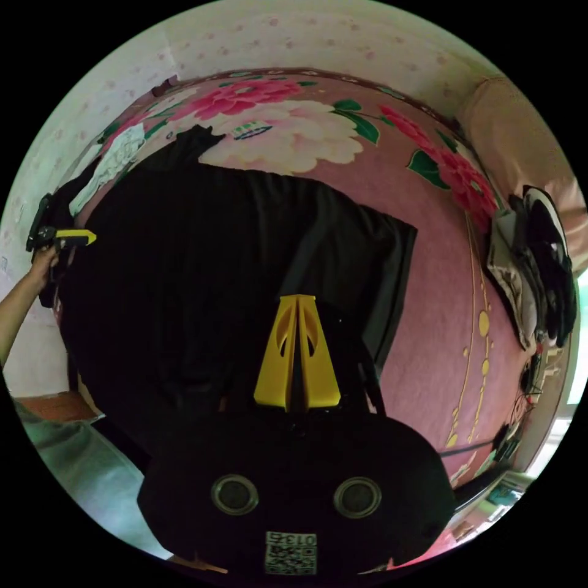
Give me the depth of the spot at (340,181). Report lengths in millimeters. Reply in plain English. The range from the camera to the spot at (340,181) is 265 millimetres.
What's the range from the camera to the spot at (151,294), in millimeters? Reply in plain English. Relative to the camera, the spot at (151,294) sits at a depth of 213 millimetres.
What's the camera's distance to the spot at (300,192), in millimeters? Reply in plain English. In camera coordinates, the spot at (300,192) has a depth of 244 millimetres.
What's the depth of the spot at (408,399) in this frame, in millimeters? Reply in plain English. The spot at (408,399) lies at roughly 201 millimetres from the camera.
Depth estimate for the spot at (210,372), please. Report lengths in millimeters. Reply in plain English. Along the camera's viewing axis, the spot at (210,372) is 199 millimetres out.
Guess how far the spot at (392,368) is from the lens. Report lengths in millimeters. Reply in plain English. The depth of the spot at (392,368) is 208 millimetres.
